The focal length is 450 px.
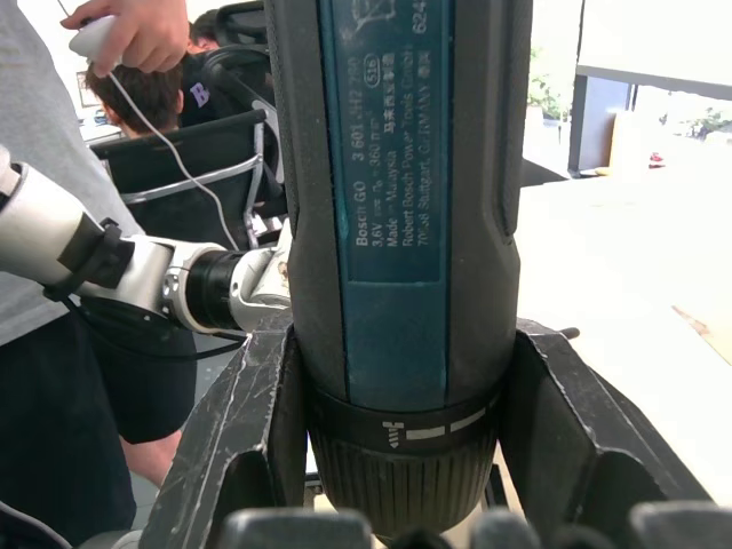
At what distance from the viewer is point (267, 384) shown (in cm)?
6.5

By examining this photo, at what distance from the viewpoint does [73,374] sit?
1.801 feet

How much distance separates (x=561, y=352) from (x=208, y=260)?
0.916ft

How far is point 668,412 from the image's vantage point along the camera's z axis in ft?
1.01

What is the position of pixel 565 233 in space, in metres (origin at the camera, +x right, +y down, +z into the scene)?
(0.252, -0.047, 0.571)

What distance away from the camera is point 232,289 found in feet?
0.96

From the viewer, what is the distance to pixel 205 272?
0.31 m

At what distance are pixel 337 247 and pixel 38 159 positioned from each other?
0.57m

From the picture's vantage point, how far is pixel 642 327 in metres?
0.39

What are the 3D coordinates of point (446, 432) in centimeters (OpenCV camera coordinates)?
(1.3, 2.6, 7.3)

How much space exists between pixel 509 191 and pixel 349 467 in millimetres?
54

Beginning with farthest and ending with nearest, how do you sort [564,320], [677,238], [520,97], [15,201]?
[677,238]
[564,320]
[15,201]
[520,97]

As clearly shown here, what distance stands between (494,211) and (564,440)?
0.109 ft

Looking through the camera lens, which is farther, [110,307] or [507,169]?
[110,307]

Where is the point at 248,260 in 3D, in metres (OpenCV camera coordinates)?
(-0.079, -0.007, 0.298)

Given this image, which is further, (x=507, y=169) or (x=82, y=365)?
(x=82, y=365)

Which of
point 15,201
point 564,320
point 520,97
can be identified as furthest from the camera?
point 564,320

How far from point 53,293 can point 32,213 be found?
0.187 ft

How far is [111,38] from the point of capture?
1.554 feet

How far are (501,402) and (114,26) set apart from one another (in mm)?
560

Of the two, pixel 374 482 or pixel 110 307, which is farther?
pixel 110 307

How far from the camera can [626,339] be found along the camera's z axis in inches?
14.99

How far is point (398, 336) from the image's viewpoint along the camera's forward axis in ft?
0.22
